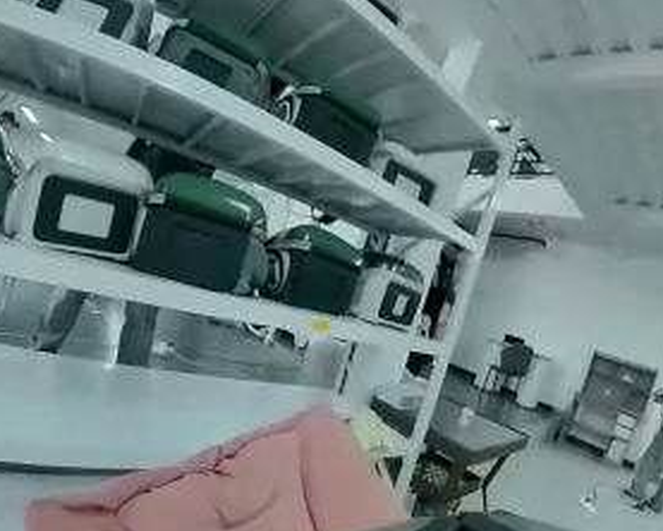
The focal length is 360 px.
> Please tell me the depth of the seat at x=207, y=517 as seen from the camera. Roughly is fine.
around 0.41 m
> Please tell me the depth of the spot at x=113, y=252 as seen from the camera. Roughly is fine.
around 0.89 m
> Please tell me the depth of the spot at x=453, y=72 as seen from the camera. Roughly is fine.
around 1.86 m
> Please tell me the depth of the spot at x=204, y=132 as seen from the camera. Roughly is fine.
around 1.07 m
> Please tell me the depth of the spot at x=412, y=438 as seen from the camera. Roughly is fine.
around 1.29 m
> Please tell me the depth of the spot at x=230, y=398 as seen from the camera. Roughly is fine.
around 1.30 m
